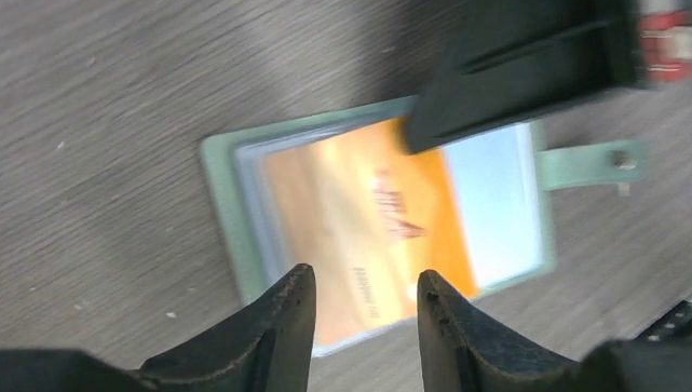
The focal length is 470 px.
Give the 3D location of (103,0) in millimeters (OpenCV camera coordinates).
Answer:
(-88, -71, 178)

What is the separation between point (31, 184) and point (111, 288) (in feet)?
0.16

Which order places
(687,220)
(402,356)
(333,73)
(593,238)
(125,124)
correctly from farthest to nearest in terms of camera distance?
1. (687,220)
2. (593,238)
3. (402,356)
4. (333,73)
5. (125,124)

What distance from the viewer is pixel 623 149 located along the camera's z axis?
255 mm

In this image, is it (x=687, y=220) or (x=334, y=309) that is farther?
(x=687, y=220)

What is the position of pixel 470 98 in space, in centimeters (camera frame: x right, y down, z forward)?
(4.6, -3.6, 17.2)

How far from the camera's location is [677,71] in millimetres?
134

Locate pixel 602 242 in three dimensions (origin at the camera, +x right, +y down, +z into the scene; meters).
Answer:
(0.151, 0.027, 0.264)

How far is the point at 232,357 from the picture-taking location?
0.08 metres

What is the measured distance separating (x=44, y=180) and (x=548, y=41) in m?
0.19

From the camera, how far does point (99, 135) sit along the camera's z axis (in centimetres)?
18.3

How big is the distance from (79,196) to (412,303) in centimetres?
14.1

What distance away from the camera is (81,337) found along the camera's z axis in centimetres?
19.0

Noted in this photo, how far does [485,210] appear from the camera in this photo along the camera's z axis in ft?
0.72

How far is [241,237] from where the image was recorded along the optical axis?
20.3cm

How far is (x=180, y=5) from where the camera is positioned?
18.6 cm

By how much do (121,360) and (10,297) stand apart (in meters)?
0.05

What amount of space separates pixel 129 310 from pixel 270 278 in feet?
0.19

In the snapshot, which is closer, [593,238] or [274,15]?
[274,15]

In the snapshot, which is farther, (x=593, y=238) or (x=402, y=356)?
(x=593, y=238)

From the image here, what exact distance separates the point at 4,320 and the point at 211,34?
0.445 ft

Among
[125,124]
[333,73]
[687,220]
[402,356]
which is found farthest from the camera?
[687,220]

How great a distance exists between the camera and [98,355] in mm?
192
